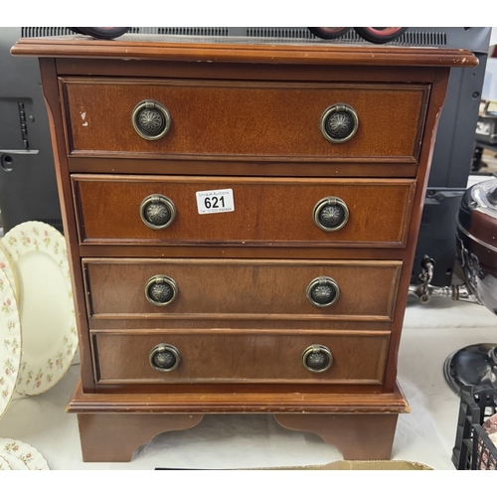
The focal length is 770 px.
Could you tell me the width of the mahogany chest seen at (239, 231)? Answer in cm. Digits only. 43.4
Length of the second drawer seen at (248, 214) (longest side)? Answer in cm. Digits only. 39.0
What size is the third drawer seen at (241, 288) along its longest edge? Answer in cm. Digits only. 37.8
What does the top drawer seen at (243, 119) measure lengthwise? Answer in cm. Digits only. 39.6
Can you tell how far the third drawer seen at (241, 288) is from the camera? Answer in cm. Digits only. 93.5
